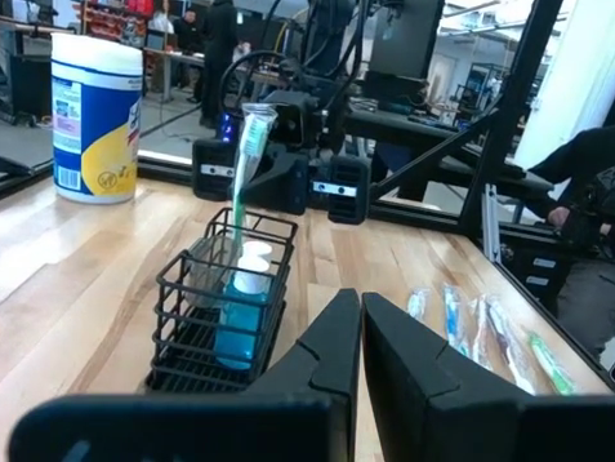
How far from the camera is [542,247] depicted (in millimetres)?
913

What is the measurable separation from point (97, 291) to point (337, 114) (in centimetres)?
32.1

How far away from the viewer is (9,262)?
457 mm

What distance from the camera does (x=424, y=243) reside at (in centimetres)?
78.0

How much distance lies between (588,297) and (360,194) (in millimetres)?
1248

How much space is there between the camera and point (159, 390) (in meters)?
0.344

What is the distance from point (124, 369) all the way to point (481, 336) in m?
0.403

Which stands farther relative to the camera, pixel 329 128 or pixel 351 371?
pixel 329 128

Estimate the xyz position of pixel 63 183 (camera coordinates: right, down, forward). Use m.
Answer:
(-0.360, -0.070, 0.628)

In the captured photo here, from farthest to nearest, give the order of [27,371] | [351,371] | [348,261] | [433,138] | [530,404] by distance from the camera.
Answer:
[433,138]
[348,261]
[27,371]
[351,371]
[530,404]

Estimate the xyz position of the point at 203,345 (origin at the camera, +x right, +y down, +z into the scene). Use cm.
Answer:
(-9.3, 10.2, 37.5)

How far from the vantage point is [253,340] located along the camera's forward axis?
342 millimetres

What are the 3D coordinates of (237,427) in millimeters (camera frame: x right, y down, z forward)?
(-6, 17, 36)

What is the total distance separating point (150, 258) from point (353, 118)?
79.0cm

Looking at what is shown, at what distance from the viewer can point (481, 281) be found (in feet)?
2.189

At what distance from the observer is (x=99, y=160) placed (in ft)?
2.018

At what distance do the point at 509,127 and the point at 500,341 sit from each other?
1.490 feet

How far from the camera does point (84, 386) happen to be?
0.333 meters

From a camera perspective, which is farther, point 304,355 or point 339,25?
point 339,25

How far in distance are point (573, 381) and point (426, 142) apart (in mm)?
823

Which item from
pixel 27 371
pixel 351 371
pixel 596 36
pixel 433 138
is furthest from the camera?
pixel 596 36

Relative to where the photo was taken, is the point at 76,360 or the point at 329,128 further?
the point at 329,128

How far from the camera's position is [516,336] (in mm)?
529
